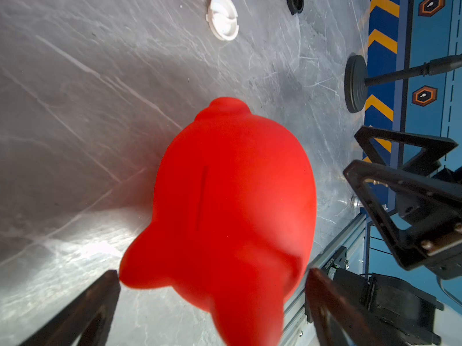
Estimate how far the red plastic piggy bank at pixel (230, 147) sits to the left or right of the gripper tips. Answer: right: 8 millimetres
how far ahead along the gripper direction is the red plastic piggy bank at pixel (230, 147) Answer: 23 millimetres
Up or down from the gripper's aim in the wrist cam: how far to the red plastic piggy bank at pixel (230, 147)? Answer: up: 56 millimetres
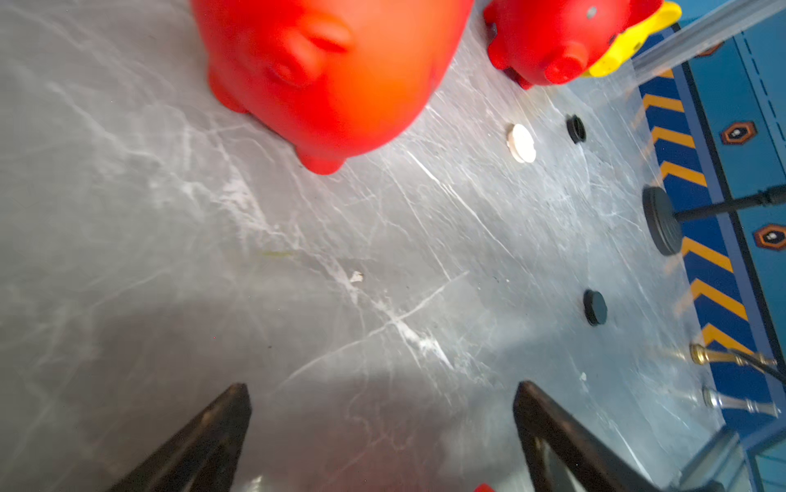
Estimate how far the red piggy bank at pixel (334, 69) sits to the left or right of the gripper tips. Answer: left: 15 millimetres
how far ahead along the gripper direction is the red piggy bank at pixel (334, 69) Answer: 34 millimetres
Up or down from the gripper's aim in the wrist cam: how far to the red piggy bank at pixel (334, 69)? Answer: up: 94 millimetres
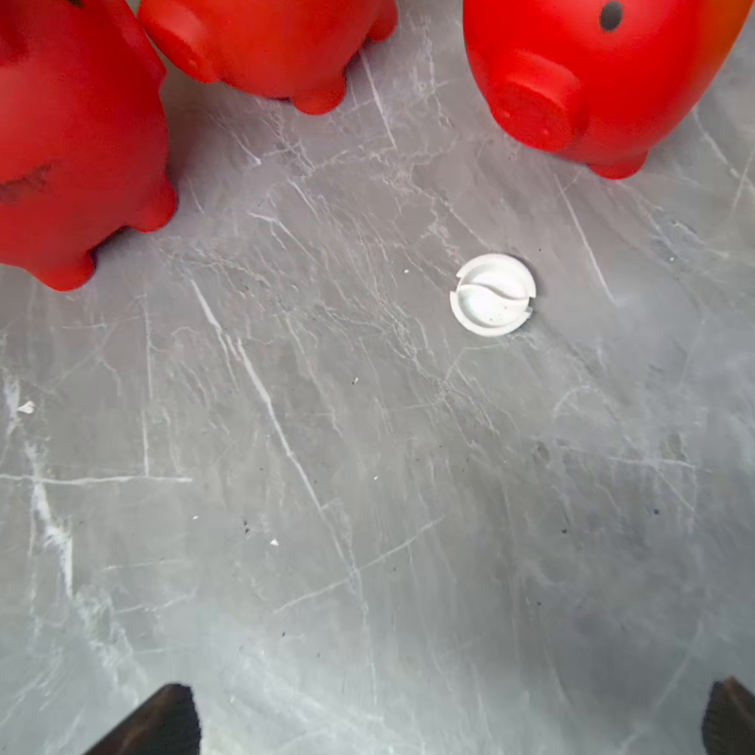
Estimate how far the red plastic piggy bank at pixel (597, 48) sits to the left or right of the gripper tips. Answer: right: 45 millimetres
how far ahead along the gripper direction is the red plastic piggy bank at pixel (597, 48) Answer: 135 millimetres
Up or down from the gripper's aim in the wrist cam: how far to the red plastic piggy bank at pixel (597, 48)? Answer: up: 112 millimetres
